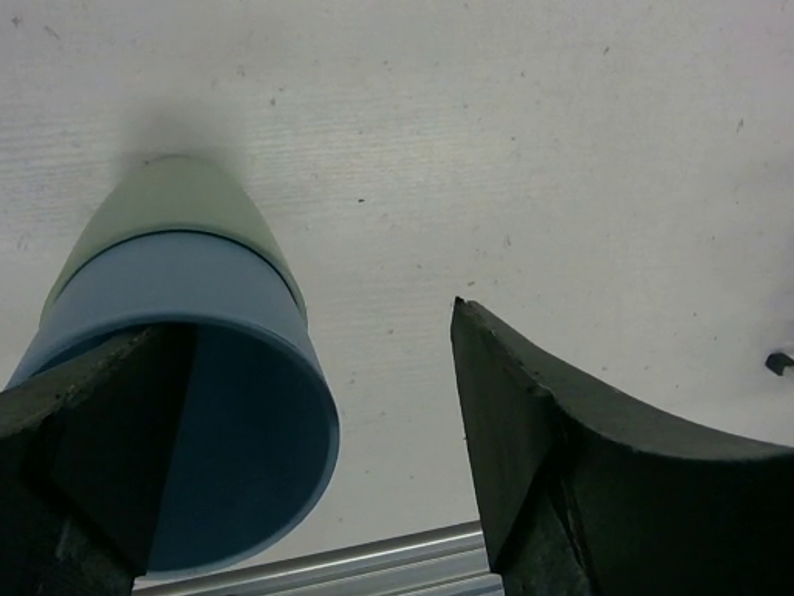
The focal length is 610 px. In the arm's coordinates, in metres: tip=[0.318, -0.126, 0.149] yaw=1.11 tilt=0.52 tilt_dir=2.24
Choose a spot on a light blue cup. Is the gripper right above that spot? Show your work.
Light blue cup: at (257, 438)
Where the gripper would land: (296, 286)
Offset right in the picture ≈ -0.015 m
Offset up in the picture ≈ -0.040 m
Picture right, in the arm's axes = (cos(yaw), sin(yaw)) = (cos(1.11), sin(1.11)) = (0.445, 0.896)
Picture up, in the arm's axes = (-sin(yaw), cos(yaw)) = (-0.896, 0.445)
Move = offset right × picture right + offset up × picture up = -0.015 × (0.445, 0.896) + (-0.040) × (-0.896, 0.445) = (0.029, -0.031) m
New position = tip + move = (0.318, -0.126) + (0.029, -0.031) = (0.347, -0.157) m
Distance to move = √(0.029² + (-0.031)²) = 0.042 m
Lined up (within 0.02 m)? 0.042 ≥ 0.02, so no
